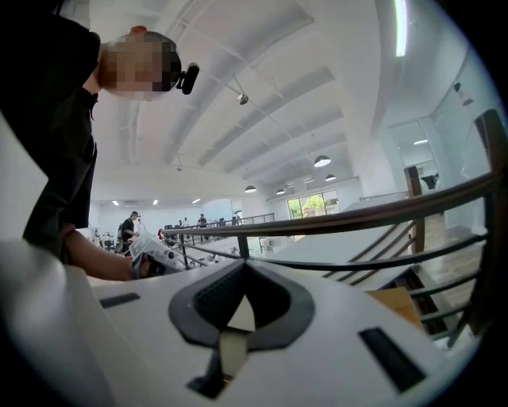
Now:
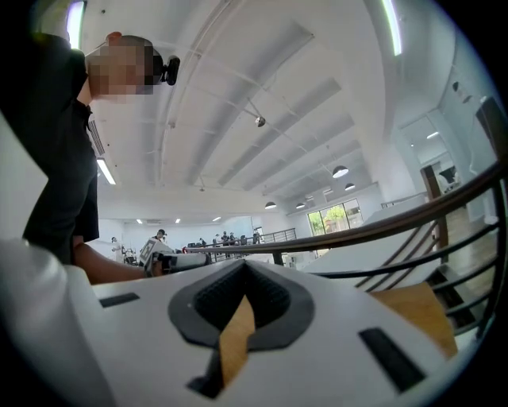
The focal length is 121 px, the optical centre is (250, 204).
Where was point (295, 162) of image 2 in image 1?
[279, 147]
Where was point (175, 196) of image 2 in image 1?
[150, 176]
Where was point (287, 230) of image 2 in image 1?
[266, 214]
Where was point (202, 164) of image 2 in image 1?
[180, 141]
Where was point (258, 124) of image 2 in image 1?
[240, 101]
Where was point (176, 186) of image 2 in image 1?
[152, 165]
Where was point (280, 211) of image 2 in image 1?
[260, 195]
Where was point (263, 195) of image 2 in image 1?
[243, 178]
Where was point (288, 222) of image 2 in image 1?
[268, 207]
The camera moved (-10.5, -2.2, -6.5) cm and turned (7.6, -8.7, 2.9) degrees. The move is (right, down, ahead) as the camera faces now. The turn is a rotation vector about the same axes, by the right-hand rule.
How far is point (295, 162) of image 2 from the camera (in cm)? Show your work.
Match in image 1: (279, 147)
Lens distortion: small
Corrected for the turn = (279, 147) rotated by (-7.6, 8.7, -2.9) degrees = (295, 162)
Disparity in x = 295 - 295 = 0 px, too small to triangulate
Depth ≈ 438.7 cm
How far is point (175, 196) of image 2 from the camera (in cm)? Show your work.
Match in image 1: (150, 176)
Lens distortion: too large to triangulate
Depth ≈ 431.0 cm
